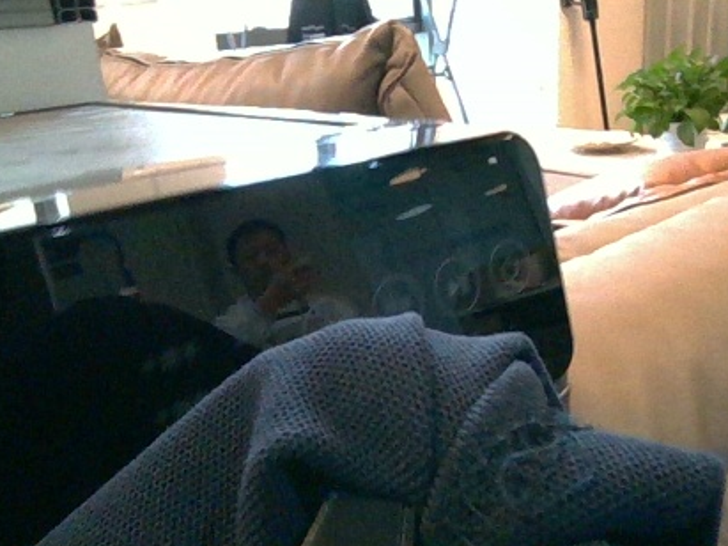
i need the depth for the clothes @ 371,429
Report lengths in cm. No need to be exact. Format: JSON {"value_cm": 8}
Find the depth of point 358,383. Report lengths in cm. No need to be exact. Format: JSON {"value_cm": 9}
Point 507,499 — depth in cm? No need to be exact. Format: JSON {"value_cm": 7}
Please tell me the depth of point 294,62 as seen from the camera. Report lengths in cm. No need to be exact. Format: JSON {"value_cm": 75}
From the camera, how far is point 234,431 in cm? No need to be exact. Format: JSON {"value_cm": 9}
